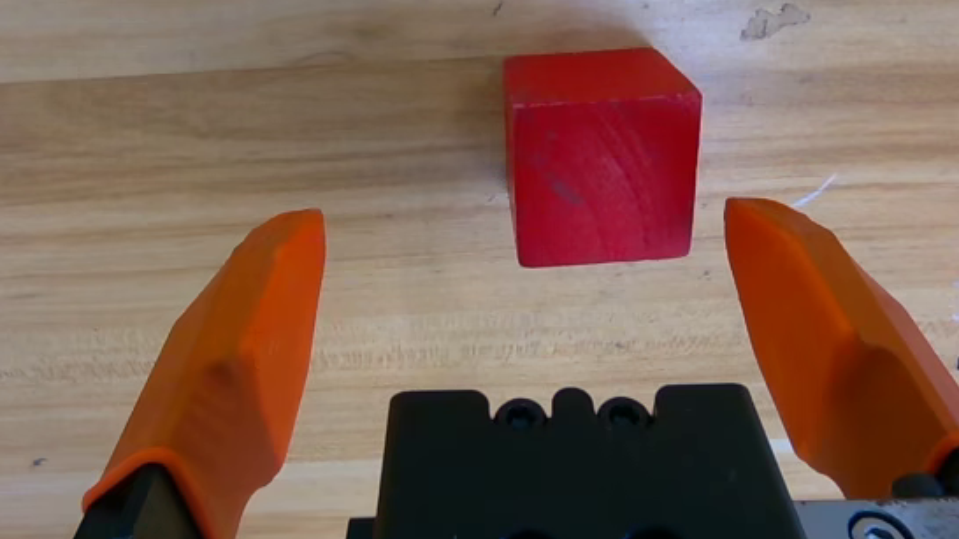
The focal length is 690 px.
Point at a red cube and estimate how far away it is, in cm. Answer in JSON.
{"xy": [601, 155], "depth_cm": 14.6}
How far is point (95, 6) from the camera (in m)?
0.173
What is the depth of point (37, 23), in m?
0.174
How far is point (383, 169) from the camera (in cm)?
19.3
